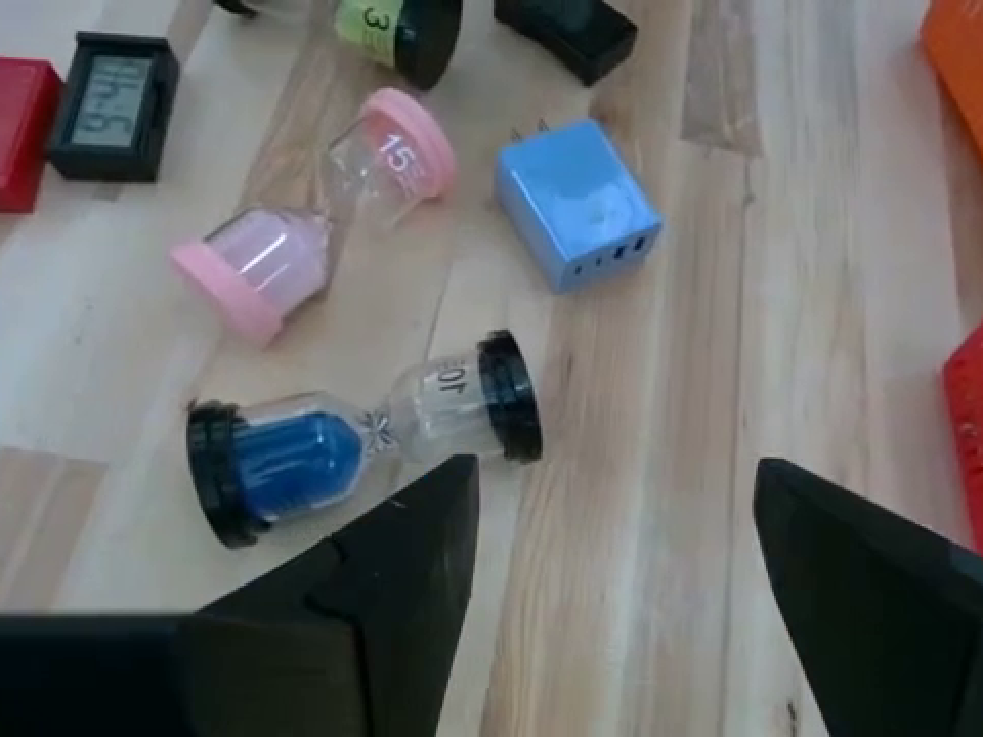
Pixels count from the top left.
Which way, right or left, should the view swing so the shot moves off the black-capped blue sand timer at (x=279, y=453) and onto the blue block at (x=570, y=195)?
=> Right.
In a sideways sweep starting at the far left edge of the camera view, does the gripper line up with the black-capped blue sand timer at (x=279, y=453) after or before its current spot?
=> Before.
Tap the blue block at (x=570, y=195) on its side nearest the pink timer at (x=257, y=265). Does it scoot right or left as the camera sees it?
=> Right.
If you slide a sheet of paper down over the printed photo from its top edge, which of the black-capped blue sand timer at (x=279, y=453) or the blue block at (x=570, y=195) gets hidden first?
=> The blue block.
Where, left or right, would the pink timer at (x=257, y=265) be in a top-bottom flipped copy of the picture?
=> Left.
